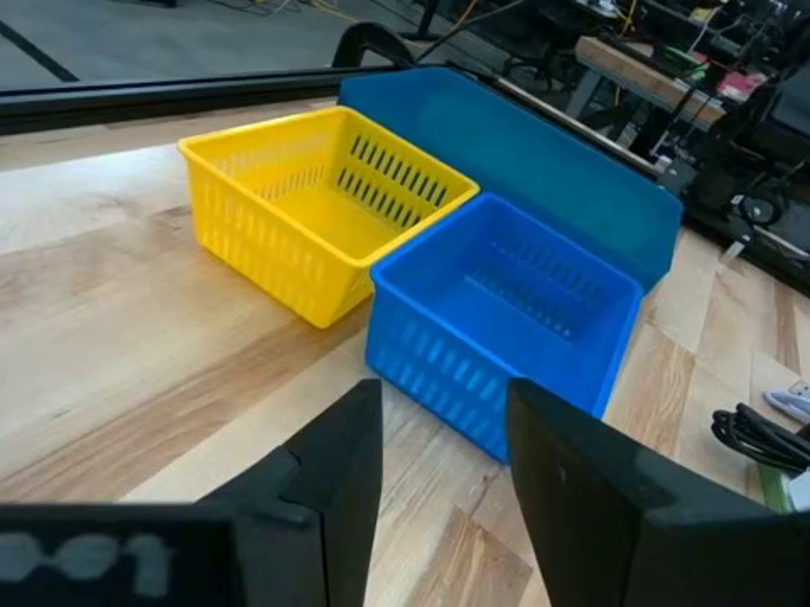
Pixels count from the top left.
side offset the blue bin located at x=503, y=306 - 0.06 metres to the right
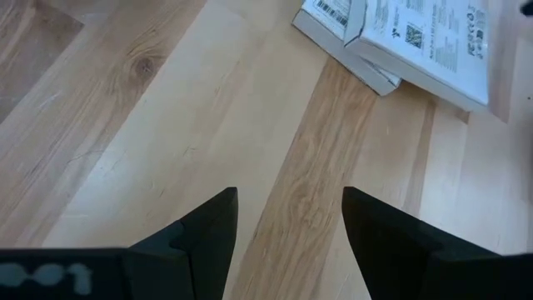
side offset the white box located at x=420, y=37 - 0.09 metres to the right
